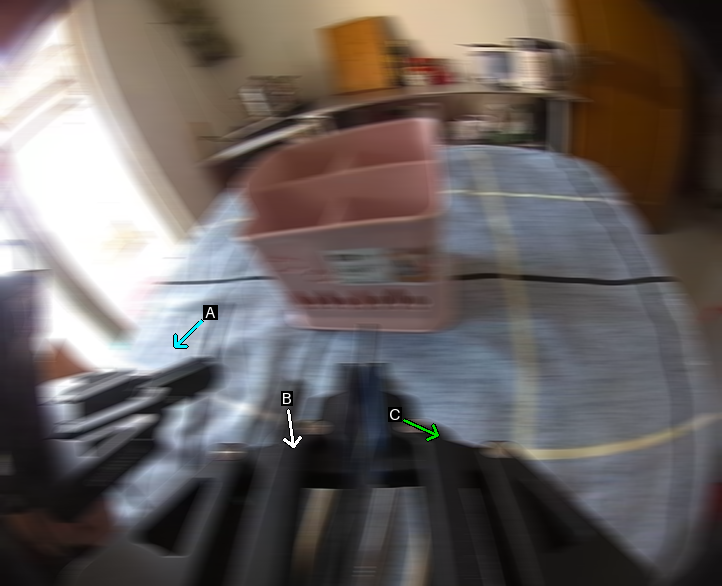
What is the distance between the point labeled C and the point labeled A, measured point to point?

Around 0.337 m.

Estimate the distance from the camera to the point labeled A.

Around 0.293 m.

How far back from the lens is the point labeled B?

Around 0.069 m.

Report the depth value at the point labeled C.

Around 0.073 m.

